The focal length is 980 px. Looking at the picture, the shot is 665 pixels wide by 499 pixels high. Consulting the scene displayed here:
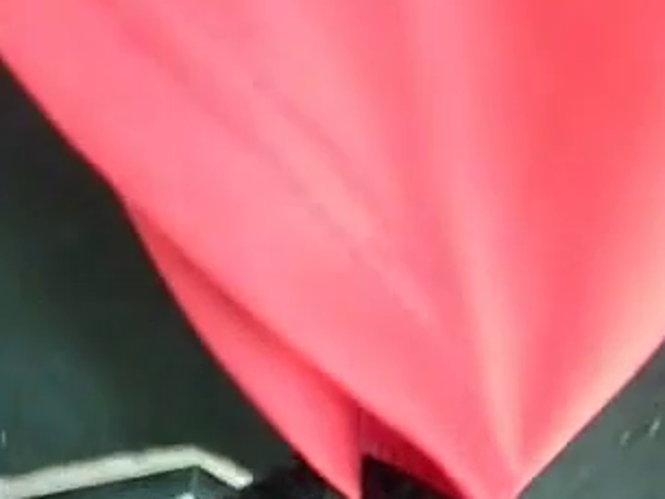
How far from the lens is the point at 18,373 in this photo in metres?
0.226

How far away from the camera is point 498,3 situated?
0.472ft

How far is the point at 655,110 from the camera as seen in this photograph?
0.144 metres

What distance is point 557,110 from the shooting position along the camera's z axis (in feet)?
0.482

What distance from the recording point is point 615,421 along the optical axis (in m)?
0.203

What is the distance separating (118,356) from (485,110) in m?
0.109

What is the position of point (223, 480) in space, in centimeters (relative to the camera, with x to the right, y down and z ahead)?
(-2.6, 5.6, 23.8)

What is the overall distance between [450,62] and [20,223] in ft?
0.333

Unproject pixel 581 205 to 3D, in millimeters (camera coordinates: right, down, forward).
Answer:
(38, -7, 149)

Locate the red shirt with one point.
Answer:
[458, 101]

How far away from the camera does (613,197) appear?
148 millimetres

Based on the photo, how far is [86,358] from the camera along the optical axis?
22.1 cm

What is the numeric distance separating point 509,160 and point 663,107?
24mm

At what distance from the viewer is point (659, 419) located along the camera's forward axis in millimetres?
200

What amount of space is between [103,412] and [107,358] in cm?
1.6
